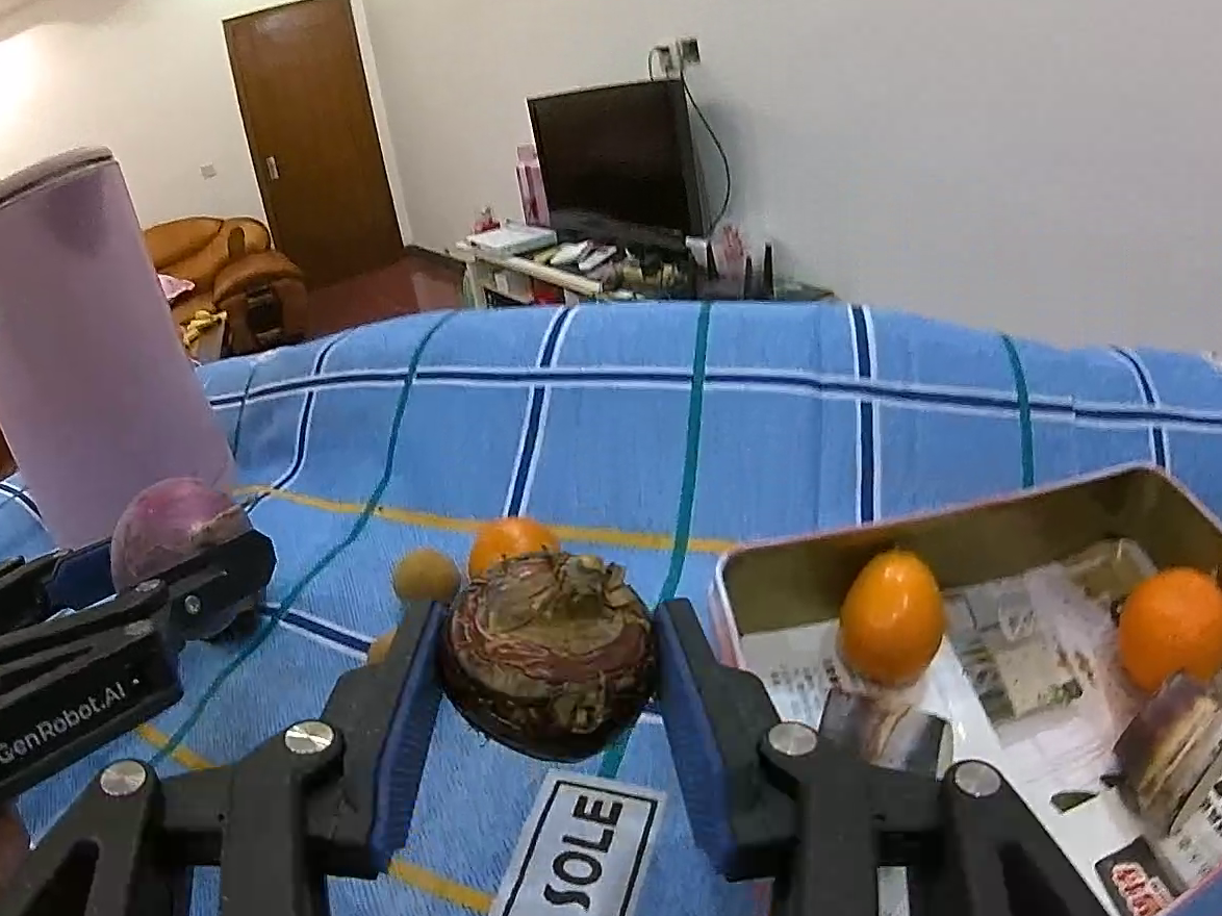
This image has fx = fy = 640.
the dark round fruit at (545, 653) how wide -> approx. 3.7 centimeters
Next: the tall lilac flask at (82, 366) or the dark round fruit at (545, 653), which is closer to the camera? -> the dark round fruit
